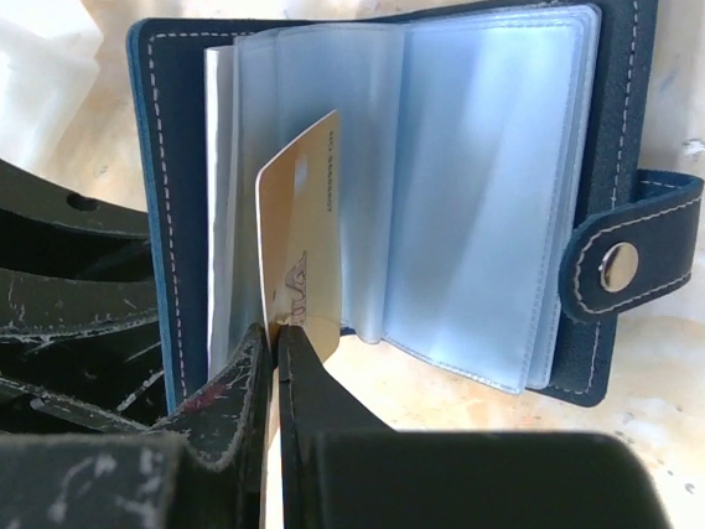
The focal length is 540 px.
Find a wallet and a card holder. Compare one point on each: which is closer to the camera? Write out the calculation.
Wallet: at (514, 237), depth ≈ 13.4 cm
Card holder: at (634, 206), depth ≈ 10.2 cm
Comparison: 10.2 < 13.4
Answer: card holder
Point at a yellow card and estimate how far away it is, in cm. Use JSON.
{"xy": [299, 240], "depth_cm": 13.0}
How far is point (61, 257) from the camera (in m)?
0.160
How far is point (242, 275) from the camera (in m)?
0.127
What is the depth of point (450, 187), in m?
0.144
